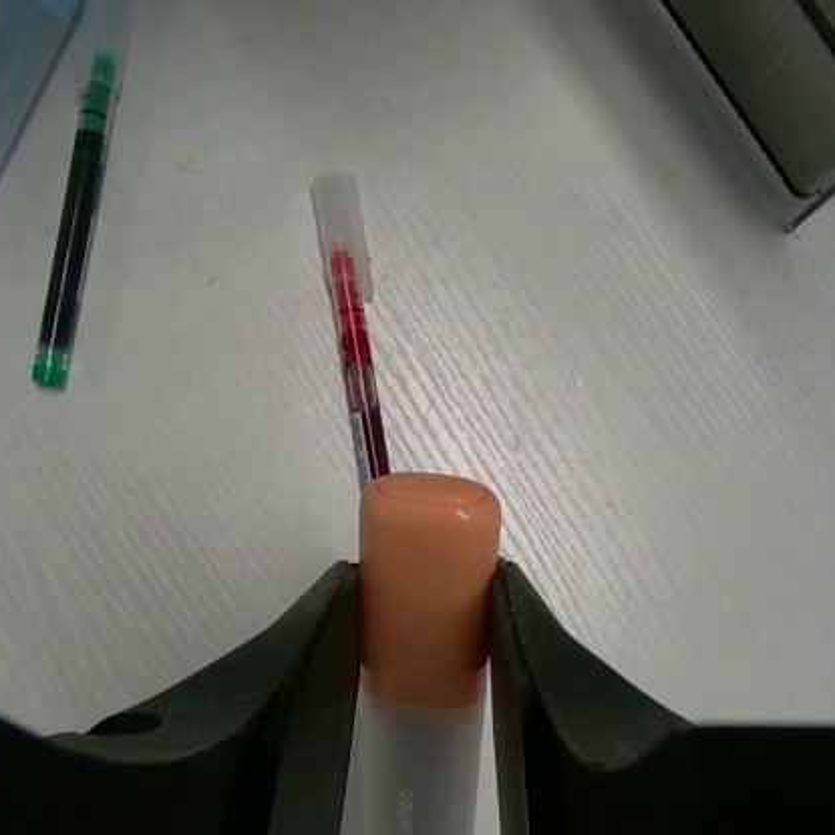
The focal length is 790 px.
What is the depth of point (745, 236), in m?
0.29
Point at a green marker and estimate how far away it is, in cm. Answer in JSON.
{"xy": [101, 81], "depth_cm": 26.1}
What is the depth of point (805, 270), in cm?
29.0
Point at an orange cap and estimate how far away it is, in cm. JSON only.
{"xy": [431, 528], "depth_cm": 12.7}
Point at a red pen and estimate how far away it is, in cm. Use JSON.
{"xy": [343, 236], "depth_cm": 26.5}
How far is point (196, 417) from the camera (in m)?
0.26
